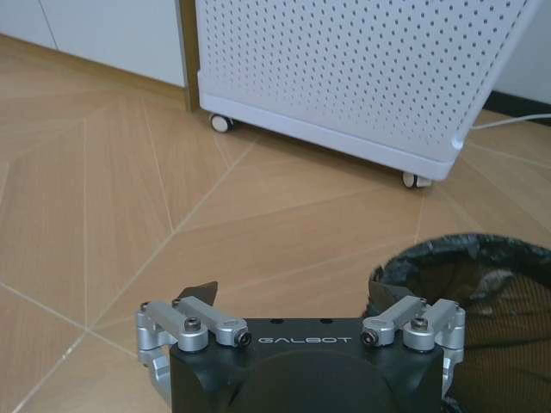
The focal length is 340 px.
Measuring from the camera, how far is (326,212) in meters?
0.669

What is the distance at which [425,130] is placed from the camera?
613mm

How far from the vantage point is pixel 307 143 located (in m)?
0.832

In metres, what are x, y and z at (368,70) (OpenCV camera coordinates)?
(0.157, -0.244, 0.584)

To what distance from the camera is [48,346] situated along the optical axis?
17.62 inches

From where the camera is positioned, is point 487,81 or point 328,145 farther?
point 328,145

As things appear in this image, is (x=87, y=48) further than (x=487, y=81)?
Yes

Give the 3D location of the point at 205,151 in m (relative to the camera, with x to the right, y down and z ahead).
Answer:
(-0.161, -0.135, 0.768)

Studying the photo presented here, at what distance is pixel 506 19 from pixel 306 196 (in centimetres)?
41.6

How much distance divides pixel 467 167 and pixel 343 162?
0.308 metres

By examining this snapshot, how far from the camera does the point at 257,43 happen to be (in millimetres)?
633

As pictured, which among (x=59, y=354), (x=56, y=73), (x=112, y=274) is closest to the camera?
(x=59, y=354)

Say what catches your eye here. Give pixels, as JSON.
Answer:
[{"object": "trash bin", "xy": [461, 252]}]

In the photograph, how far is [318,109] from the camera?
671 mm

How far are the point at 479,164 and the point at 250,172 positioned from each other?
1.847 feet

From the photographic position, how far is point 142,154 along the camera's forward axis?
2.444 ft

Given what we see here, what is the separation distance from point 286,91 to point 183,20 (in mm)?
269

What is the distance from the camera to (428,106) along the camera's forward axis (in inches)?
23.01
